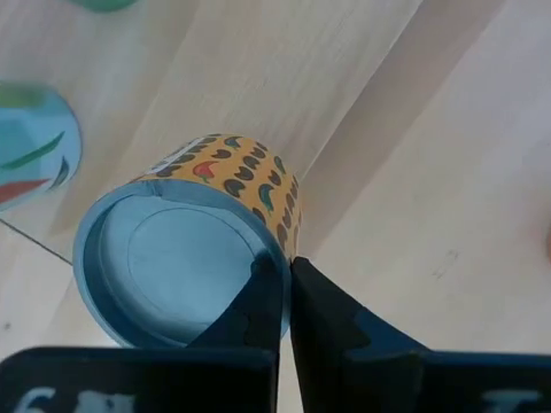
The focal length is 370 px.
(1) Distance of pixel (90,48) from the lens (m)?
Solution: 0.186 meters, roughly.
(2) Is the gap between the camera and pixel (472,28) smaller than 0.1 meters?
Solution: no
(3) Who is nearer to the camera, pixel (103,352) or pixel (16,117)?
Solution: The nearer one is pixel (103,352).
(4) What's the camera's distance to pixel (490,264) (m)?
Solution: About 0.250 meters from the camera.
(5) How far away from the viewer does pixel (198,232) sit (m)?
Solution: 0.113 meters from the camera.
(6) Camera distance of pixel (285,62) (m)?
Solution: That's 0.182 meters.
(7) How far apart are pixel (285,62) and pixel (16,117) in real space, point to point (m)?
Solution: Somewhere around 0.127 meters.
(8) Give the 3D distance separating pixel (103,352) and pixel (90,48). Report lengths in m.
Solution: It comes to 0.197 meters.
